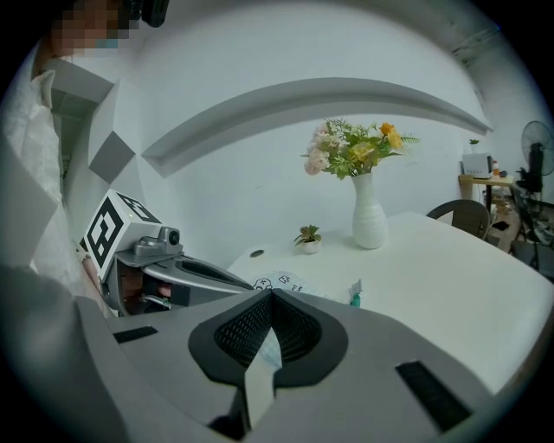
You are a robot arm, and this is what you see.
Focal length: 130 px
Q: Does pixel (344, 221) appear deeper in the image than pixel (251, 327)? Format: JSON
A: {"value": true}
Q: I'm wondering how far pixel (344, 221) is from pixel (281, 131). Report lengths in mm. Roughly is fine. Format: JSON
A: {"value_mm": 625}
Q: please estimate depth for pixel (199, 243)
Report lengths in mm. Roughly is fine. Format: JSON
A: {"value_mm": 778}
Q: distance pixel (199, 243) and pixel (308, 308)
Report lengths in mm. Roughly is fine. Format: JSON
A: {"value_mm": 869}
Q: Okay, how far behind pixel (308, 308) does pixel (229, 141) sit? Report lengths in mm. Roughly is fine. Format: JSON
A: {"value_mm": 566}
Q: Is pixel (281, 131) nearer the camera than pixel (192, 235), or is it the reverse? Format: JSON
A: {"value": "pixel (281, 131)"}
